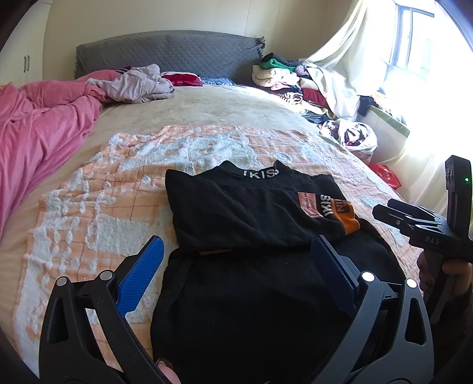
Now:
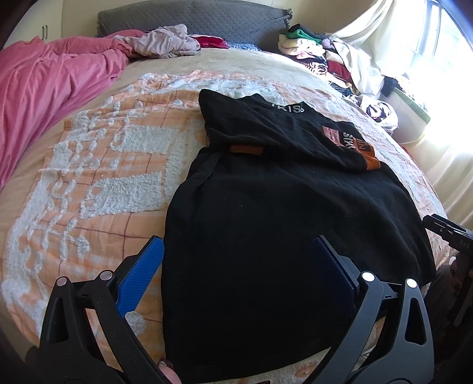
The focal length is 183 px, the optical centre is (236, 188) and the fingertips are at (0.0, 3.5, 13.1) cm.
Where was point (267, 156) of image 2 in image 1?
[238, 254]
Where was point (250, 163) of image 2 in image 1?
[221, 267]
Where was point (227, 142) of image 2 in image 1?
[195, 250]
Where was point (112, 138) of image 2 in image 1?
[86, 231]
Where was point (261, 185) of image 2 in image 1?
[232, 297]
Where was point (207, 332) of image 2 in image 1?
out of view
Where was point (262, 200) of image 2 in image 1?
[234, 313]
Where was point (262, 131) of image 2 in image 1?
[231, 227]
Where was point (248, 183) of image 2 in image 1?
[219, 298]
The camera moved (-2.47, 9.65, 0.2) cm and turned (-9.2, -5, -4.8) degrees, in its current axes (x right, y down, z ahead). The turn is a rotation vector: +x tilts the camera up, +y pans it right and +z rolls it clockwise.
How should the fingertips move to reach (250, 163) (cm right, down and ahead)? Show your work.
Match in image 1: (221, 267)
Lens distortion: too large to triangulate
Depth ~ 22.8 cm
Right of the camera = (x - centre x) * depth / focal length = (250 - 236) * 22.8 / 183 = 1.7 cm
Down from the camera = (y - centre y) * depth / focal length = (163 - 188) * 22.8 / 183 = -3.1 cm
Offset = (right, down, depth) - fingertips = (1.7, -3.1, 22.8) - (0.0, 3.5, 13.1) = (1.7, -6.6, 9.7) cm
Between the fingers? no
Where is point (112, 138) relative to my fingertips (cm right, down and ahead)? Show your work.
Match in image 1: (86, 231)
Lens distortion: too large to triangulate
Depth ~ 24.3 cm
Right of the camera ~ -20.4 cm
Down from the camera ~ -8.3 cm
Offset = (right, down, depth) - fingertips = (-20.4, -8.3, 24.3) - (0.0, 3.5, 13.1) = (-20.4, -11.8, 11.2) cm
Between the fingers? no
